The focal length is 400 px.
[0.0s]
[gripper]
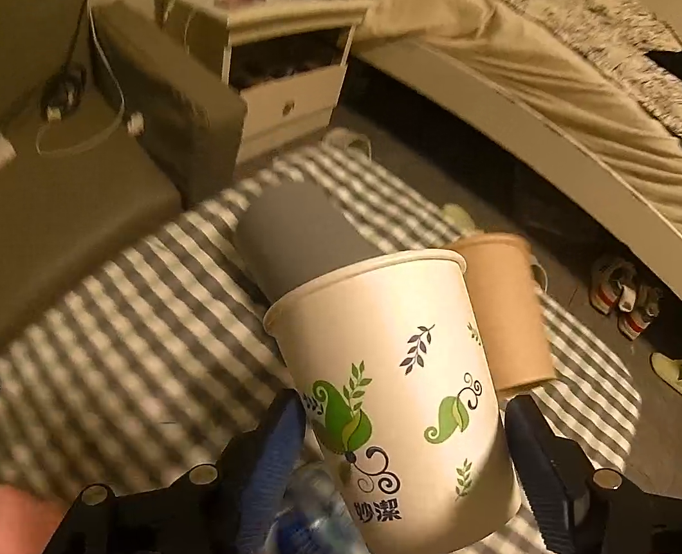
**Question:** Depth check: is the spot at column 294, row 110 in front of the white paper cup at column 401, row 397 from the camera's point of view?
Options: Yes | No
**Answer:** No

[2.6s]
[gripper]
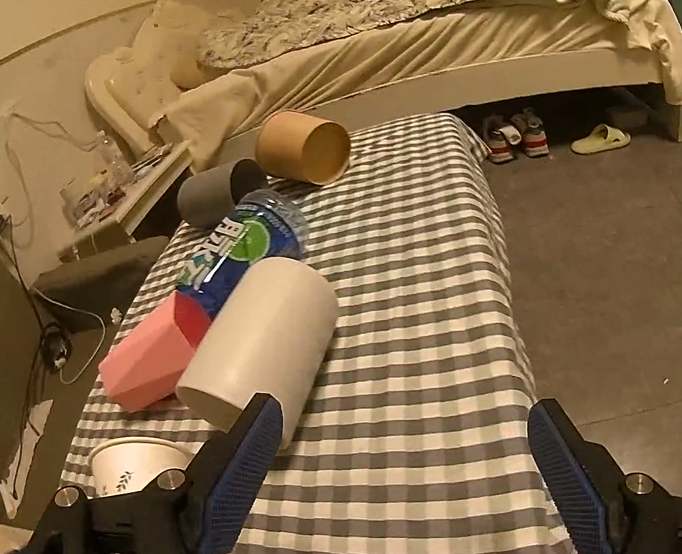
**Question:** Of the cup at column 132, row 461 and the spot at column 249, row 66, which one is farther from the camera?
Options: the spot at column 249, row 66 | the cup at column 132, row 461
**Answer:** the spot at column 249, row 66

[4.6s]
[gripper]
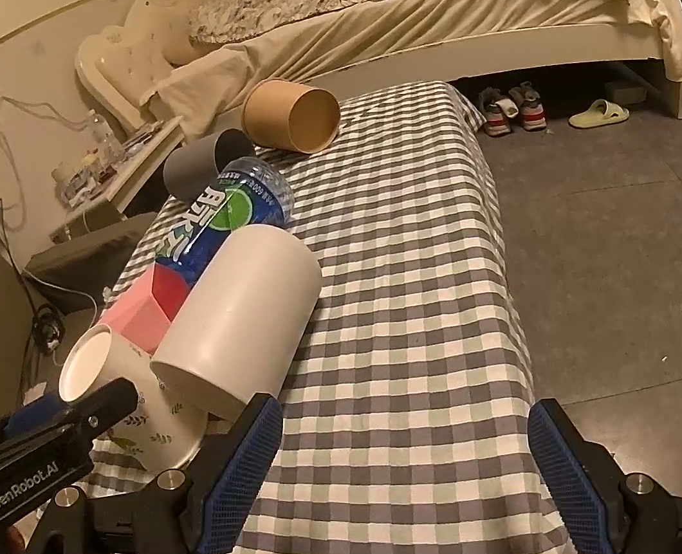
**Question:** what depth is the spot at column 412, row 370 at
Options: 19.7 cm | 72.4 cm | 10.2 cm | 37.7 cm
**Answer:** 19.7 cm

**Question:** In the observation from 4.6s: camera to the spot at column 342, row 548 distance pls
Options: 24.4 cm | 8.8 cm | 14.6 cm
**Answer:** 14.6 cm

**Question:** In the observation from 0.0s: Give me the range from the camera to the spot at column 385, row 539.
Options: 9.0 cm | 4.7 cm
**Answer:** 9.0 cm

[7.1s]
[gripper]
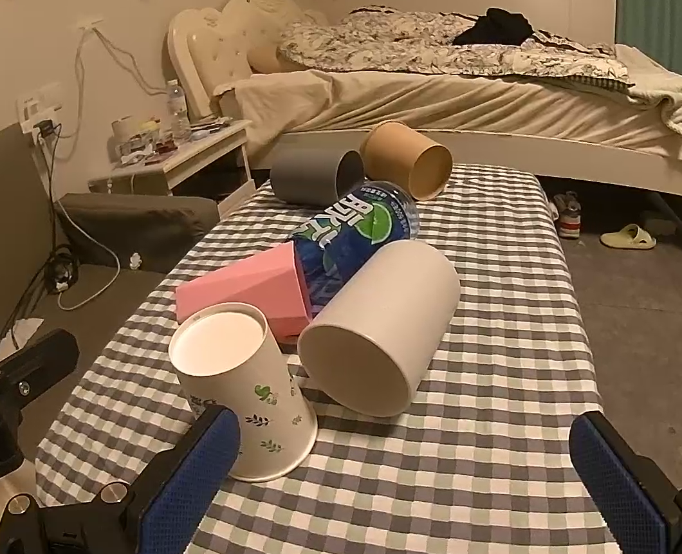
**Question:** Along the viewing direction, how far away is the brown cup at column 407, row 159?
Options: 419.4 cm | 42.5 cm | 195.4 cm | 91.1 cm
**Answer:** 42.5 cm

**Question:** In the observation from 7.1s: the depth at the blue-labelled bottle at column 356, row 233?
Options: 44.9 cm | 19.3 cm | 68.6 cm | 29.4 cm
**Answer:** 29.4 cm

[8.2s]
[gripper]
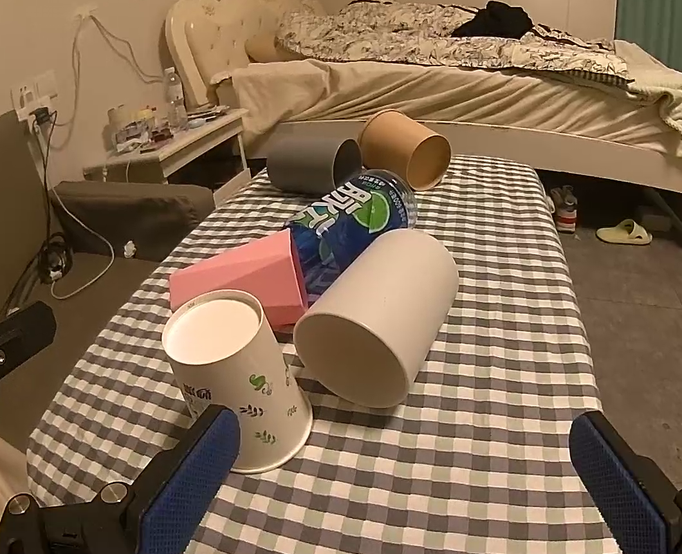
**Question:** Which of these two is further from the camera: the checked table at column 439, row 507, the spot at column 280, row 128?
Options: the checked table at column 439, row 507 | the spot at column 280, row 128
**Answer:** the spot at column 280, row 128

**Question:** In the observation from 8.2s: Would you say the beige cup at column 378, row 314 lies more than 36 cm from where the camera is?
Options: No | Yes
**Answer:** No

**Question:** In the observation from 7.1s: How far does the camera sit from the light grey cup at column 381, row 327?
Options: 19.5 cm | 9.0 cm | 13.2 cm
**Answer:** 19.5 cm

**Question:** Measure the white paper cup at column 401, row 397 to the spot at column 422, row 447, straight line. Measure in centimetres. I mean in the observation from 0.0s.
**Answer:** 1.4 cm

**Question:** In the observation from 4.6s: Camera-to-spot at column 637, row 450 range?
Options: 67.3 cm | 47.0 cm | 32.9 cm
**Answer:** 47.0 cm

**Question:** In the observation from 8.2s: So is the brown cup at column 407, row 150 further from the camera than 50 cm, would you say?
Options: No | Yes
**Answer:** No

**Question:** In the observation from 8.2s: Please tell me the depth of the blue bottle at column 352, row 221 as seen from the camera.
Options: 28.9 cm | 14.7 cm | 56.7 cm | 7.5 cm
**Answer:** 28.9 cm

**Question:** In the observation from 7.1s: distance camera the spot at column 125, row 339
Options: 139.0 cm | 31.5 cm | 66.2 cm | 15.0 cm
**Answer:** 31.5 cm

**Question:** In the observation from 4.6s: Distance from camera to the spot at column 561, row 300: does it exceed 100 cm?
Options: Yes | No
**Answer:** No

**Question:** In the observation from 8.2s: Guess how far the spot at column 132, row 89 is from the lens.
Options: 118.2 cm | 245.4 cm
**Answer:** 118.2 cm

